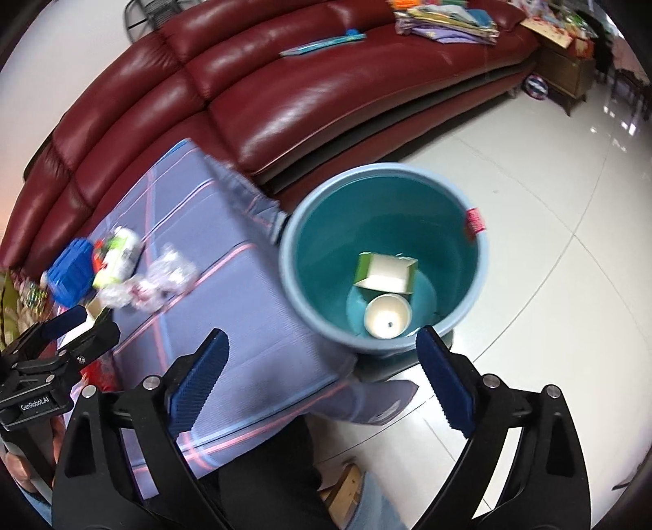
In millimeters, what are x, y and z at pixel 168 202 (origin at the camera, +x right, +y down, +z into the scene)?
(-254, -98, 346)

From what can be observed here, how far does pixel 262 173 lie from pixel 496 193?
76.3 cm

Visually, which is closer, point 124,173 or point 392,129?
point 392,129

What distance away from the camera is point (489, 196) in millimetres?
704

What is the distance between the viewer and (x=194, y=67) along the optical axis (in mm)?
692

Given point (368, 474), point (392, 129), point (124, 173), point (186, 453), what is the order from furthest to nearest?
point (124, 173) > point (392, 129) > point (368, 474) > point (186, 453)

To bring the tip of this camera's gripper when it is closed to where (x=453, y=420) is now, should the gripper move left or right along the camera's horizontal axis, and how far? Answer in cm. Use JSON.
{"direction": "right", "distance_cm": 4.5}

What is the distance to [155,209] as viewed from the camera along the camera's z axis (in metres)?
0.354

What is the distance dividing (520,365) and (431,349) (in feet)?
2.134

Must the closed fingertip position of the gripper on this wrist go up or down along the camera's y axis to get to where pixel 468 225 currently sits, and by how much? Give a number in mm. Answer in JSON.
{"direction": "up", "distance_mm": 79}

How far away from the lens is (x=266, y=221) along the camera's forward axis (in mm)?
606

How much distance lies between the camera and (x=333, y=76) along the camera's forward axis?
53.0 centimetres

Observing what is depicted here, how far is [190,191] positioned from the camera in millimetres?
333

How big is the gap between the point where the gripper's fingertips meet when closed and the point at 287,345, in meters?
0.072

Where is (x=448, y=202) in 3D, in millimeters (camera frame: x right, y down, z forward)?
(157, -75, 278)

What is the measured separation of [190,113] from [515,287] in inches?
51.22

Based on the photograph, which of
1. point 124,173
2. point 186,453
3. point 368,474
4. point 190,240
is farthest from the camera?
point 124,173

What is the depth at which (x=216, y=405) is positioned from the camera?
0.178 meters

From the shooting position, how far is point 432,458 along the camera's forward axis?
1.438ft

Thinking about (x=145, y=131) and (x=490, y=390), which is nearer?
(x=490, y=390)

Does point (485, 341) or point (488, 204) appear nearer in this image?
point (485, 341)

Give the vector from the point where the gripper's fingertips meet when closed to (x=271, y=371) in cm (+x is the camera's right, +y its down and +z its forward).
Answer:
(-4.2, 4.9, 5.3)

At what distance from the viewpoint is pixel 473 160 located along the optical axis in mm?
787

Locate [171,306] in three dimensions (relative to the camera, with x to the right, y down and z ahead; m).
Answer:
(-0.171, 0.050, 0.243)

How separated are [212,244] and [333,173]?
515 mm

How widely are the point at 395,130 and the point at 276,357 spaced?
2.417ft

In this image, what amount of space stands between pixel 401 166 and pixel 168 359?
0.362 m
